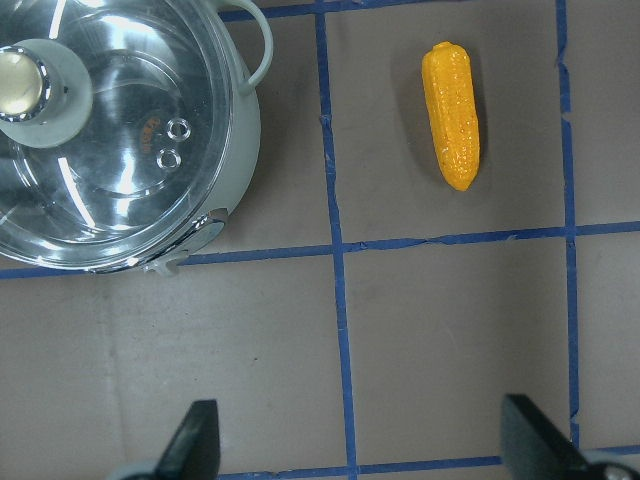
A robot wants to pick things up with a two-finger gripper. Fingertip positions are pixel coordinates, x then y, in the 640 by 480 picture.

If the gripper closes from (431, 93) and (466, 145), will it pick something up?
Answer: No

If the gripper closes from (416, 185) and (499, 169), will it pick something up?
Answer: No

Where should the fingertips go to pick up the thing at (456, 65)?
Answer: [[417, 125], [480, 114]]

